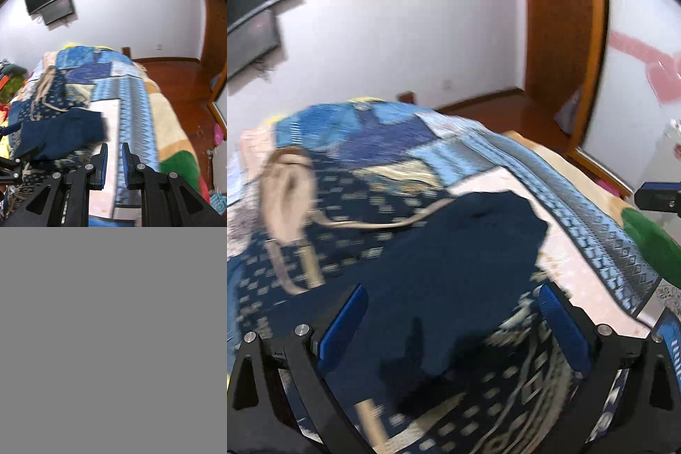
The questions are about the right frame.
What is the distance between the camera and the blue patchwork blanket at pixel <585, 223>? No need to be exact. approximately 24 centimetres
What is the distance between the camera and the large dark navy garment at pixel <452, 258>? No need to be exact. approximately 20 centimetres
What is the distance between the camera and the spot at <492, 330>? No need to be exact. approximately 16 centimetres
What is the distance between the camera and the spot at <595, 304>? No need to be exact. approximately 18 centimetres
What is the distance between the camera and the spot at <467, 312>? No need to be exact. approximately 17 centimetres
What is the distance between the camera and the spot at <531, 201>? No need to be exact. approximately 26 centimetres
